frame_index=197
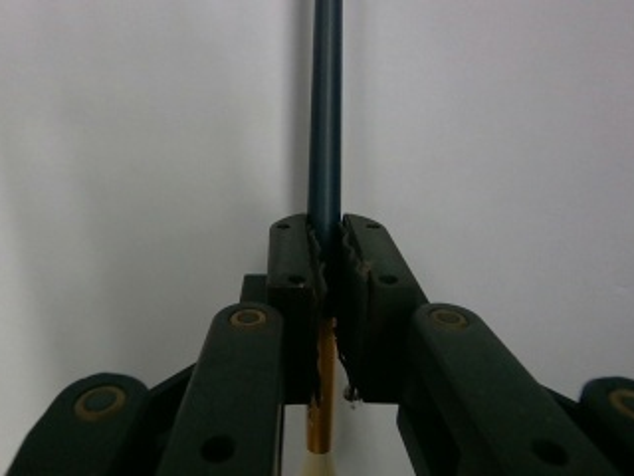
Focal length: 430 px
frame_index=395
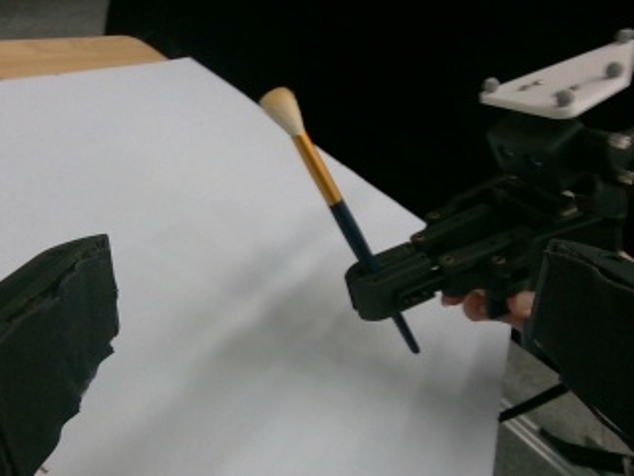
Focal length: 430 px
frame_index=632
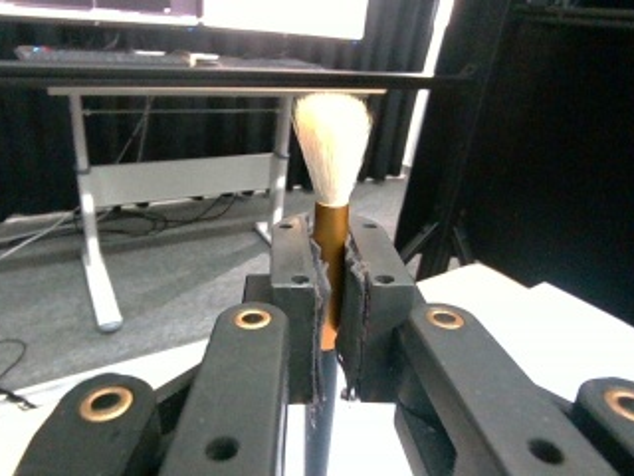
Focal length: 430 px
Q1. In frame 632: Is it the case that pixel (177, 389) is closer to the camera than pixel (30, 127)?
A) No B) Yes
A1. B

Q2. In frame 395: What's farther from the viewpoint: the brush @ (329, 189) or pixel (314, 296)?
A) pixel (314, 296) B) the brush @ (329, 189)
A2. A

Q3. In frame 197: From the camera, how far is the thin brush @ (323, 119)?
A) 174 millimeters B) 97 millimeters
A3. B

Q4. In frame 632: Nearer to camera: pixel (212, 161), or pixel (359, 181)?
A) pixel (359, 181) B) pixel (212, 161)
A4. B

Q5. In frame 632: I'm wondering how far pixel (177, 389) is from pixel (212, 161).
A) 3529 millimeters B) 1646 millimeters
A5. B

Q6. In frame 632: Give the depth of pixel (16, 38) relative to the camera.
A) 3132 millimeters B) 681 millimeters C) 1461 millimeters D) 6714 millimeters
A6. C

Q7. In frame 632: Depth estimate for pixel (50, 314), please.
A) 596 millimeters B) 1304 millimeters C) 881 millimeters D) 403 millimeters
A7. B

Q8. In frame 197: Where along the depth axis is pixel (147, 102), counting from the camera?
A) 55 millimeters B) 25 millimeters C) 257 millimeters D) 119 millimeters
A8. D

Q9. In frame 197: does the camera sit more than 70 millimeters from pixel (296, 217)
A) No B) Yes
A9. B

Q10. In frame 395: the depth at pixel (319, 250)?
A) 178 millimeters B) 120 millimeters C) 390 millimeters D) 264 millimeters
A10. C

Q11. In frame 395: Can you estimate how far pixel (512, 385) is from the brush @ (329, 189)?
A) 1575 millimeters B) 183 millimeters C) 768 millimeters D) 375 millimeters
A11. A

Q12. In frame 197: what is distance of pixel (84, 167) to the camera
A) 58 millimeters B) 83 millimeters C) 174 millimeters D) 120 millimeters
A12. D

